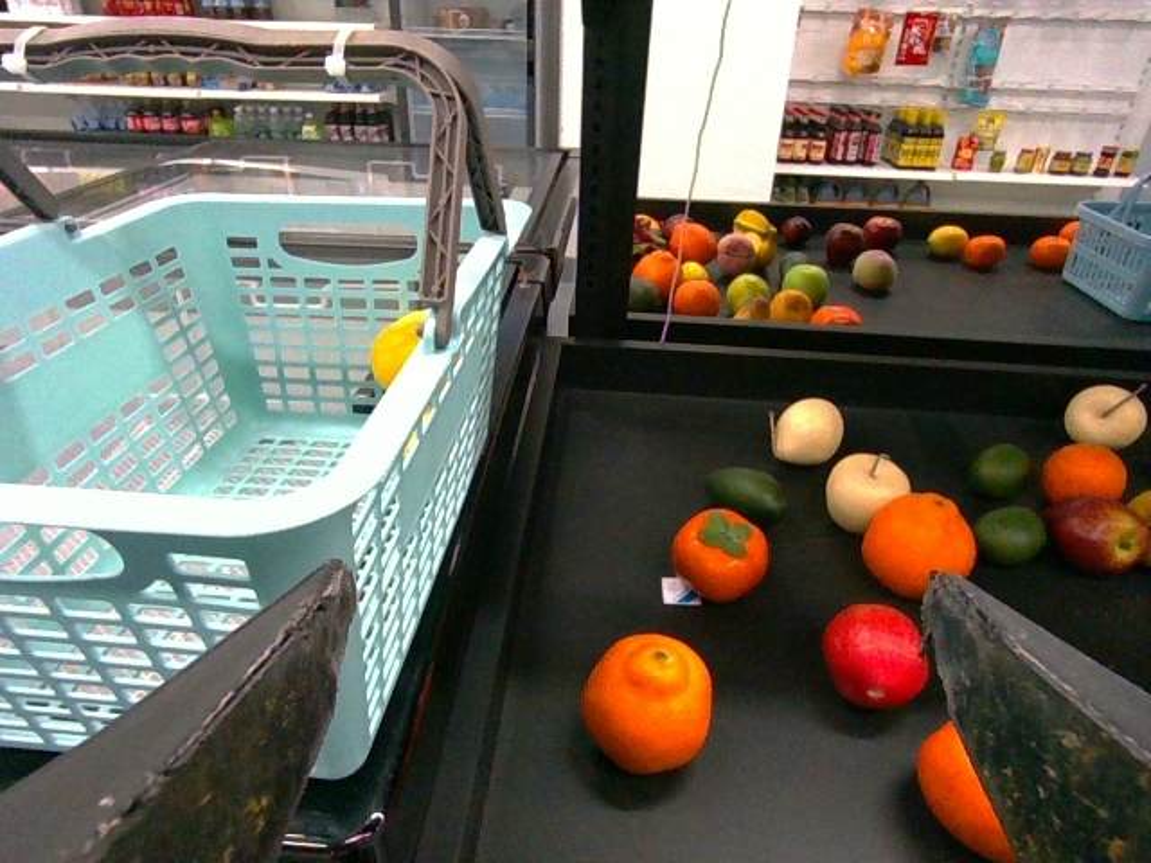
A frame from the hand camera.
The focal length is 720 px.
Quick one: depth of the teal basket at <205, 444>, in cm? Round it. 55
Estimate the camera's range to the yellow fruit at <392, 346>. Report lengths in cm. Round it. 50
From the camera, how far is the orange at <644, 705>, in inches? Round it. 19
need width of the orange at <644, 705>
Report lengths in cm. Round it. 9
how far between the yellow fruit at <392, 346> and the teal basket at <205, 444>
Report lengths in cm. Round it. 18
